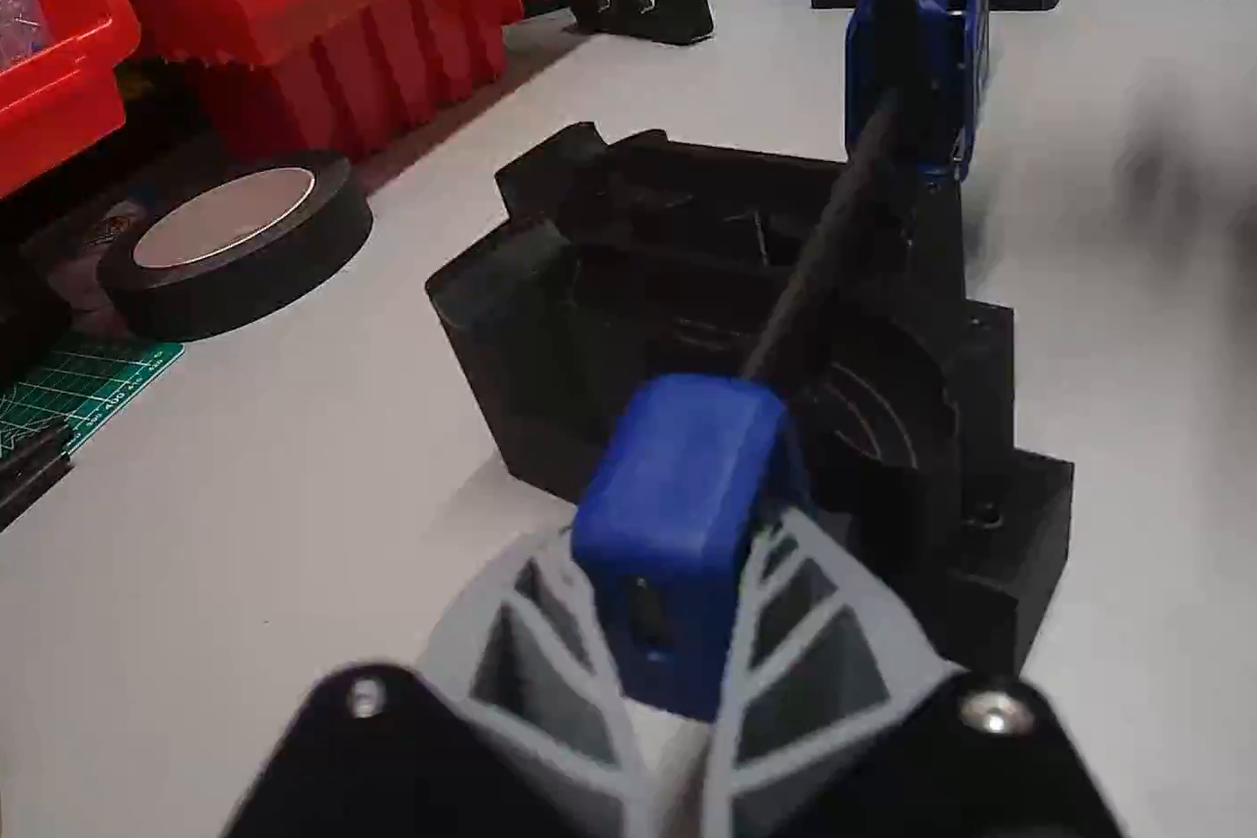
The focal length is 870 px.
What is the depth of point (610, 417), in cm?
18.9
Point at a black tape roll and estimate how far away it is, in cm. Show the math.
Pixel: (239, 240)
Opposite edges: (122, 314), (357, 185)
Apparent span = sqrt((357 - 122)**2 + (314 - 185)**2) = 268 px
True span ~ 10.2 cm
Depth = focal length * true span / apparent span = 870 * 10.2 / 268 = 33.1 cm
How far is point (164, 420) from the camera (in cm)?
27.5
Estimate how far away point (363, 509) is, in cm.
22.2
